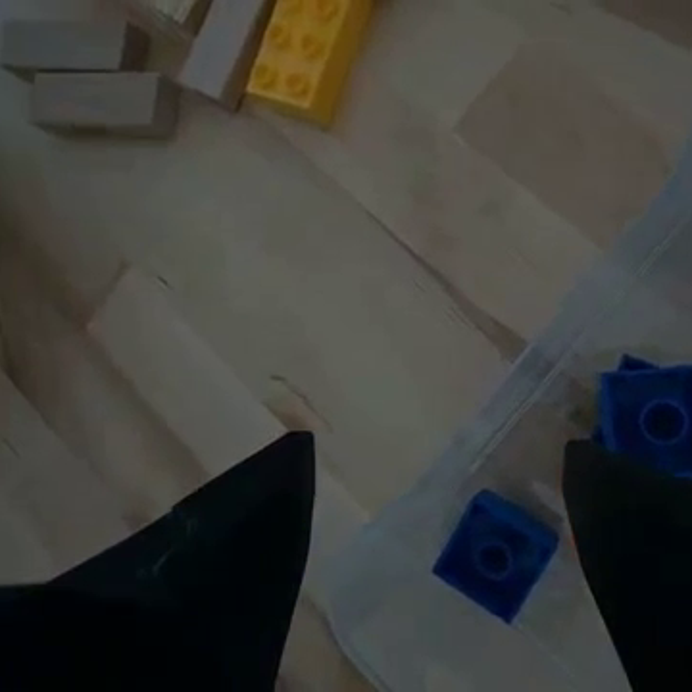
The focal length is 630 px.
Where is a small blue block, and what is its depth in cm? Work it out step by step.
Pixel: (500, 548)
Edges: (471, 596), (522, 510)
Span in pixels = sqrt((522 - 471)^2 + (596 - 510)^2) = 100 px
Actual span ≈ 3.5 cm
Distance = focal length * actual span / span in pixels = 630 * 3.5 / 100 = 22.1 cm
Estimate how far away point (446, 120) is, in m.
0.252
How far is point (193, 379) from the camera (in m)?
0.284
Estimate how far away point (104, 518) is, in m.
0.296
